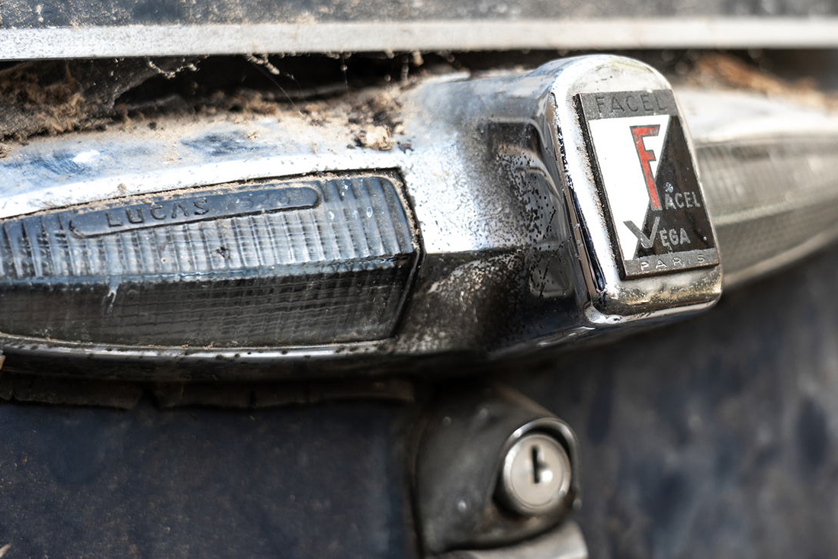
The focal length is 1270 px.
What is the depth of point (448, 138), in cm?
27.2
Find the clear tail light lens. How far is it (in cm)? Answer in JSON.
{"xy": [201, 268], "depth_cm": 24.2}
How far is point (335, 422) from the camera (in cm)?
29.0
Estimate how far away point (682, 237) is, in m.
0.25
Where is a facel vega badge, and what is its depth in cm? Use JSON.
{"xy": [649, 183], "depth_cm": 25.0}
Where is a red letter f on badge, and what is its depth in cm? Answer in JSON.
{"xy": [647, 160], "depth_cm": 25.2}
